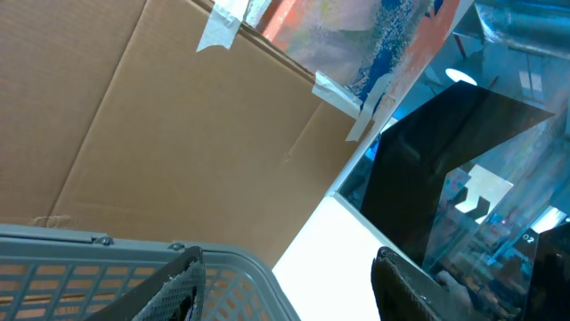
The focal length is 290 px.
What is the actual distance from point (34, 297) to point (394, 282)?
1.413ft

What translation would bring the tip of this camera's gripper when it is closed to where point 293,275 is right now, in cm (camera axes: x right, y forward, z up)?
(2.0, 73.4, -29.5)

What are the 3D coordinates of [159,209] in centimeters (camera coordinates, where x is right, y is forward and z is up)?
(-23.9, 54.3, -9.0)

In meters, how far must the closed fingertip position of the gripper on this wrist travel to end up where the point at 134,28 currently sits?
0.40

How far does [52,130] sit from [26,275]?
0.18 m

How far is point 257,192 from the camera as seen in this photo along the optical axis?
26.12 inches

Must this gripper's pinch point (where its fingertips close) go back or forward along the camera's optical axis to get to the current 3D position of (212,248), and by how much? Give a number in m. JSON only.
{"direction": "forward", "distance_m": 0.352}

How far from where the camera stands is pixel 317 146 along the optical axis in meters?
0.70

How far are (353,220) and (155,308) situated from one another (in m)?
0.77

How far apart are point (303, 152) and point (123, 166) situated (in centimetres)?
37.2

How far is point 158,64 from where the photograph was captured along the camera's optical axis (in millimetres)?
416

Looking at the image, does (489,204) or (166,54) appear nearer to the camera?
(166,54)

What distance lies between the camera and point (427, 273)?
26.17 inches

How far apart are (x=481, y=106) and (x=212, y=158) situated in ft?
2.08

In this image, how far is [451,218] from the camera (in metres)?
0.66

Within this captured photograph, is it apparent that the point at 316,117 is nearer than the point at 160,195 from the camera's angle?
No

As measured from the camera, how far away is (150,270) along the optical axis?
403 mm

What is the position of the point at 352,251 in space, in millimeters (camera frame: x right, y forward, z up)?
(173, 765, -240)

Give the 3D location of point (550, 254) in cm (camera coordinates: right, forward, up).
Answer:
(51.0, 55.3, -18.0)

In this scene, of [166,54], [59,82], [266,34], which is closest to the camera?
[59,82]

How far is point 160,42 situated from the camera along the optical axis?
40.4cm

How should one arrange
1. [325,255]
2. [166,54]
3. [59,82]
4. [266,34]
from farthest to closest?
[325,255]
[266,34]
[166,54]
[59,82]

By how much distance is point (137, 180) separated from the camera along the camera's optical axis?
0.49 m

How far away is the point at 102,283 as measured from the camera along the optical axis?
0.37 meters

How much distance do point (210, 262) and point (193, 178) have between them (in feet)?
0.56

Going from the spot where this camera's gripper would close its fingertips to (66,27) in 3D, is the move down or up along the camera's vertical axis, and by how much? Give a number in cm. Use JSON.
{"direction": "up", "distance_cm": 19.3}

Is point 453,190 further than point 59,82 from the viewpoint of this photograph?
Yes
